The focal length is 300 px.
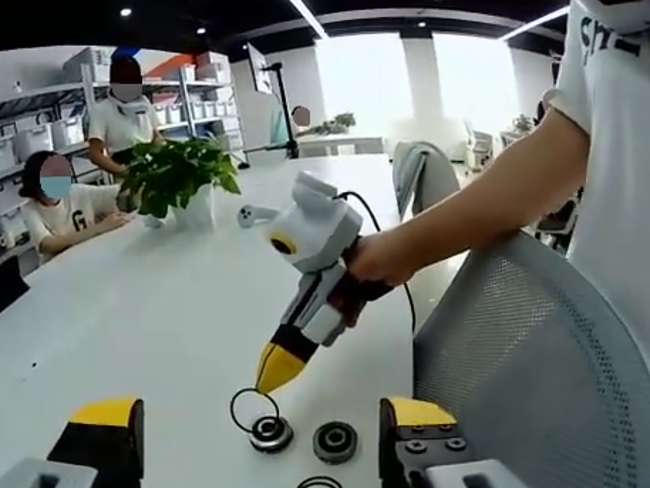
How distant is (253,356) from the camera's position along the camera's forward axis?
366 mm

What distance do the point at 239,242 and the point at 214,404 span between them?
0.486 meters

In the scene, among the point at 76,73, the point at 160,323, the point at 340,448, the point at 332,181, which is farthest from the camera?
the point at 76,73

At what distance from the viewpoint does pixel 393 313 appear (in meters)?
0.432

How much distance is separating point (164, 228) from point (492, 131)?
583.1cm

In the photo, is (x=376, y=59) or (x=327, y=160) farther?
(x=376, y=59)

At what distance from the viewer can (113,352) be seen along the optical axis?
14.29 inches

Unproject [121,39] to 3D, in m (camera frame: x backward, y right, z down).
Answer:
(-2.408, -2.308, -2.628)

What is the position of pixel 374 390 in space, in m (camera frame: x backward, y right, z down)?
(-0.307, 0.061, 0.162)

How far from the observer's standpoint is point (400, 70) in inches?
188.60

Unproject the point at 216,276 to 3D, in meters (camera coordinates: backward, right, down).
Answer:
(-0.574, -0.217, 0.065)

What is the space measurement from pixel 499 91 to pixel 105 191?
20.274 ft

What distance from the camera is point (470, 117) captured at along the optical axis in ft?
15.968

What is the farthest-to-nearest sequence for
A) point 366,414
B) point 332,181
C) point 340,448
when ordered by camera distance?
point 332,181, point 366,414, point 340,448

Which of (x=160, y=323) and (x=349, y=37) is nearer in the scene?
(x=160, y=323)

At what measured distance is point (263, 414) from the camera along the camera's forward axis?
28.0 centimetres

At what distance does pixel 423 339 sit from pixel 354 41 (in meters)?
5.858

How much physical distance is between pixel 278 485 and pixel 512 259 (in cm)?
31.4

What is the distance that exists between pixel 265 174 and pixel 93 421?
157.0 centimetres

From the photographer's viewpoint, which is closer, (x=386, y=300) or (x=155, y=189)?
(x=386, y=300)

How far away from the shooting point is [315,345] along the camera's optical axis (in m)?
0.244

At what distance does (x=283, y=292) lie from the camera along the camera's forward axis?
1.664ft

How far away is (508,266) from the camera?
0.273m
